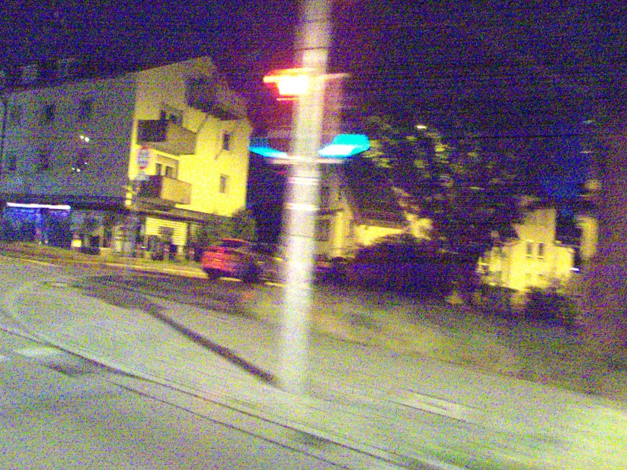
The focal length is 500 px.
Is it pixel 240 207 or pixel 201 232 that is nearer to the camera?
pixel 201 232

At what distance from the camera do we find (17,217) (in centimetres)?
2812

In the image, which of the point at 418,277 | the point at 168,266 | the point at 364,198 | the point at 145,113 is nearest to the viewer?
the point at 418,277

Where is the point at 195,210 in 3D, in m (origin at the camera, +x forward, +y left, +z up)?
(29.14, 6.98, 1.39)

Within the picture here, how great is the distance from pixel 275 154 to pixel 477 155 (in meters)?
13.8

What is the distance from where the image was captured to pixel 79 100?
26.3m

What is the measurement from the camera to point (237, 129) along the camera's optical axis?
32.7m

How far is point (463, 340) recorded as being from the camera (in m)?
8.70

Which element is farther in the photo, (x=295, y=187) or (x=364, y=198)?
(x=364, y=198)

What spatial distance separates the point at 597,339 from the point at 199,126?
24576 mm

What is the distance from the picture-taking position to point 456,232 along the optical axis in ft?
61.3

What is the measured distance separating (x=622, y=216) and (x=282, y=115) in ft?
20.8

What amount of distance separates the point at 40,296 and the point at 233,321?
132 inches

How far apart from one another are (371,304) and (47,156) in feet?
78.2

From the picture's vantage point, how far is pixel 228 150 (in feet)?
107

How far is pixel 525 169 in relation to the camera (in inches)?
718

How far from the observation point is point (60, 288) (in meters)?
9.20

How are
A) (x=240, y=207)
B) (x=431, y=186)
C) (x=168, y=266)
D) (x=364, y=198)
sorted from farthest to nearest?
(x=364, y=198) > (x=240, y=207) > (x=168, y=266) > (x=431, y=186)

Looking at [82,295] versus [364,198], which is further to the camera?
[364,198]

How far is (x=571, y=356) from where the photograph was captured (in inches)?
329

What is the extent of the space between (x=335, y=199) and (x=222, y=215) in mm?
15527

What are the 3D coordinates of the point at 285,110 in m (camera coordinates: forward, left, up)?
(5.10, 0.29, 1.20)

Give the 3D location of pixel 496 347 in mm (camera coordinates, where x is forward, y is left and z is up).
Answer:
(8112, -2768, -1670)
